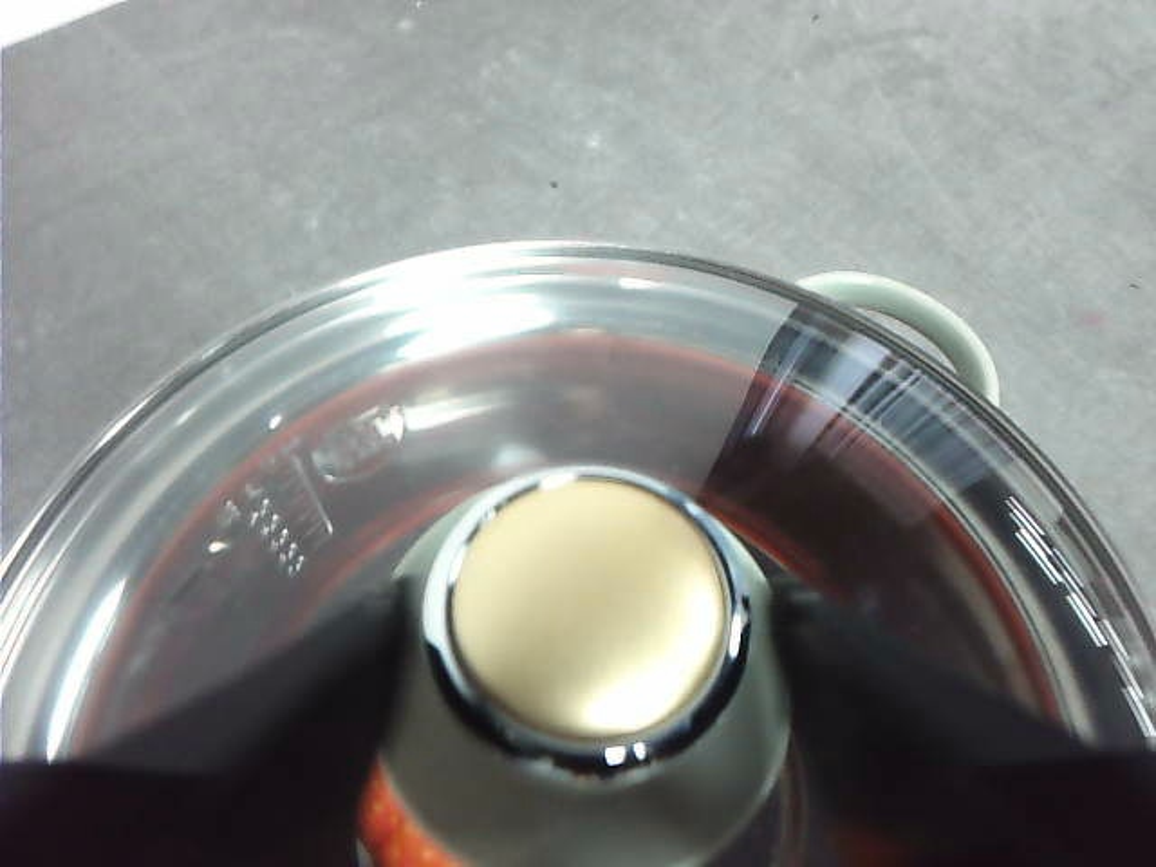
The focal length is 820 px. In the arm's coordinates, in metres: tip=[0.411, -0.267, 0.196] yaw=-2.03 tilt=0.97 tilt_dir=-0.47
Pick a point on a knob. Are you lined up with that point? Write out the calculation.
Knob: pixel (589, 618)
Where the gripper would land, going straight down: (590, 600)
Offset right in the image ≈ 0.000 m
Offset up in the image ≈ -0.009 m
Image right, in the arm's axes = (cos(yaw), sin(yaw)) = (cos(-2.03), sin(-2.03)) = (-0.443, -0.896)
Image up, in the arm's axes = (-sin(yaw), cos(yaw)) = (0.896, -0.443)
Move = offset right × image right + offset up × image up = 0.000 × (-0.443, -0.896) + (-0.009) × (0.896, -0.443) = (-0.008, 0.004) m
Target = tip + move = (0.411, -0.267) + (-0.008, 0.004) = (0.403, -0.263) m
Length of the move = √((-0.008)² + 0.004²) = 0.009 m
Lined up (within 0.02 m)? 0.009 < 0.02, so yes
